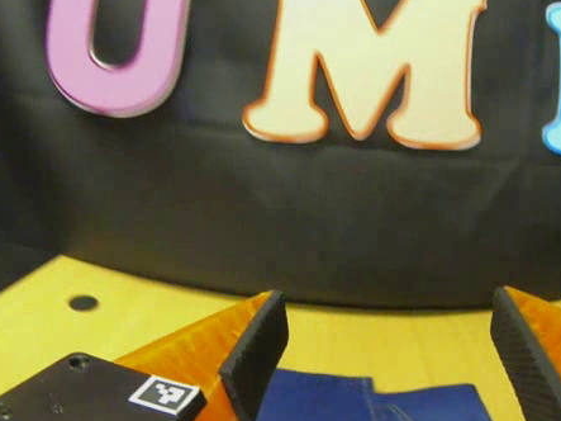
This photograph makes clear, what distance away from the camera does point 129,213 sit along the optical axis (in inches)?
25.12

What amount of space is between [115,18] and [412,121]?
0.475 metres

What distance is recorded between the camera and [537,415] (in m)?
0.072

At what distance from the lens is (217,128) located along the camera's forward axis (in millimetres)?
551

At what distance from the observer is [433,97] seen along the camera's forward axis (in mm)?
502

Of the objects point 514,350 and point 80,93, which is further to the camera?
point 80,93

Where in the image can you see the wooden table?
[43, 322]

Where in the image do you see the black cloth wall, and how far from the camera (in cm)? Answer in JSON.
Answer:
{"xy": [372, 194], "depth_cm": 56.3}

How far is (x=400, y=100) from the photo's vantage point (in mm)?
516

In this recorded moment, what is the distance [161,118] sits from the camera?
55.7cm

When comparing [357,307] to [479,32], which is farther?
[357,307]

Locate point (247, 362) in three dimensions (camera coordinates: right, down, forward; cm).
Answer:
(-1.1, 4.7, 10.4)

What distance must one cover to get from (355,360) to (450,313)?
0.694 feet

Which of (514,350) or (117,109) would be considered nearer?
(514,350)

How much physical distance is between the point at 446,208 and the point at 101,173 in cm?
54.1

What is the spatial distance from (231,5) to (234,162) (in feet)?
0.815

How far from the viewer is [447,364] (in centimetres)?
51.8

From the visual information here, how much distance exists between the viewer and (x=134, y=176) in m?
0.606

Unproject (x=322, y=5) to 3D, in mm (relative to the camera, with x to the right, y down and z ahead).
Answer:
(43, -308, 477)
